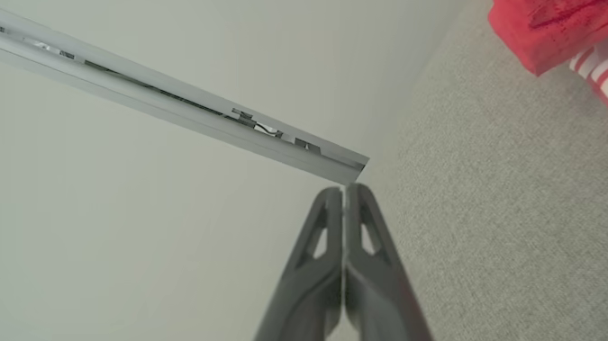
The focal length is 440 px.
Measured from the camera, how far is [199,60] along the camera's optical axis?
68.6cm

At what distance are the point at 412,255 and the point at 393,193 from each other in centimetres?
7.9

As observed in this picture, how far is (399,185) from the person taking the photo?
0.367m

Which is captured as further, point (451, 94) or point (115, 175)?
point (115, 175)

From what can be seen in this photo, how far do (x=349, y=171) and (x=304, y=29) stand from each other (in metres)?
0.259

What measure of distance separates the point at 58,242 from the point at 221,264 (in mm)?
293

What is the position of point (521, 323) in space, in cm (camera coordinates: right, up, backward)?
(9.9, -7.0, -19.7)

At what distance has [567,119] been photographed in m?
0.216

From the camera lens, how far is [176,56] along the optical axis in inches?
26.85

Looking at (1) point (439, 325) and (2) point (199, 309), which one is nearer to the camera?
(1) point (439, 325)

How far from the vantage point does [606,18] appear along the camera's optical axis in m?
0.182

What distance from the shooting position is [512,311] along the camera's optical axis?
203 millimetres

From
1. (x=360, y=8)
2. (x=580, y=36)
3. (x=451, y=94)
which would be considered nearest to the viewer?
(x=580, y=36)

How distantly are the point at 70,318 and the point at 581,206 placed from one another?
3.319 feet

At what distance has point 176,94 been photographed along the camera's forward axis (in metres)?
0.714

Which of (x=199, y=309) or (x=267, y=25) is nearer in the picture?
(x=267, y=25)

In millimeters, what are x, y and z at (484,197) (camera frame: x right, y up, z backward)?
(105, -16, -252)

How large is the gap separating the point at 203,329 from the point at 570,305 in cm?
91.8

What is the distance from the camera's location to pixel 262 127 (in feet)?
2.455

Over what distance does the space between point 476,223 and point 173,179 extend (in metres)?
0.626

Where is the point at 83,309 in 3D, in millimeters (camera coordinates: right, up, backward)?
(-445, -283, -939)

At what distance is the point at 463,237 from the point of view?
0.257 m

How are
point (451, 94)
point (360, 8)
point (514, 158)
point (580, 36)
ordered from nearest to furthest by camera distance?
point (580, 36)
point (514, 158)
point (451, 94)
point (360, 8)
